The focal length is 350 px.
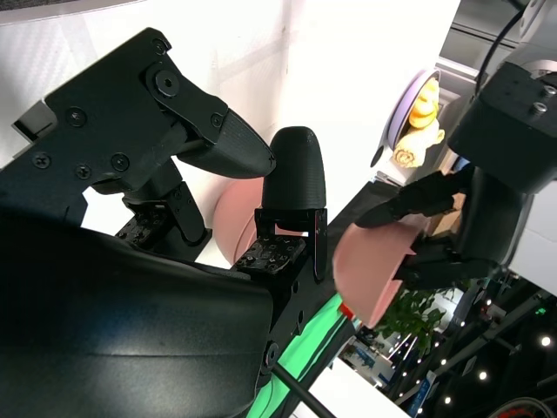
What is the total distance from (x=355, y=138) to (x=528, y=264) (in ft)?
7.024

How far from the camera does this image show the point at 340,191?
0.735 m

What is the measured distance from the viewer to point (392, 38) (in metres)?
0.524

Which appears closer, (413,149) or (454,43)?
(413,149)

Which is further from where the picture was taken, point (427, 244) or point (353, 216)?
point (353, 216)

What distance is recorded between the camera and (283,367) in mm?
820

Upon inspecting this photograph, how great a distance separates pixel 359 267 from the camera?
307mm

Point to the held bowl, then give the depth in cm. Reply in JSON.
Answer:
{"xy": [373, 273], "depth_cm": 29.7}

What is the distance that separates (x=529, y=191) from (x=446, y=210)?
9.6 centimetres

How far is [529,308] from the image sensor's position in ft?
14.961

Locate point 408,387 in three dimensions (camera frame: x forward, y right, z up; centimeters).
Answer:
(504.8, 189.7, -262.1)

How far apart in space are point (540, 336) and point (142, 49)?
580.9cm

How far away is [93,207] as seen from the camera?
244 mm

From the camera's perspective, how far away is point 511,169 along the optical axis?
7.22 inches

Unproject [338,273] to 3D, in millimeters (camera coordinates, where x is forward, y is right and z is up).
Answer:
(329, 56, -59)

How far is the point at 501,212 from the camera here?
236 mm

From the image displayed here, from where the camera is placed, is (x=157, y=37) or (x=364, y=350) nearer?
(x=157, y=37)

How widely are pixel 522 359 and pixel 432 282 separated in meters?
5.621
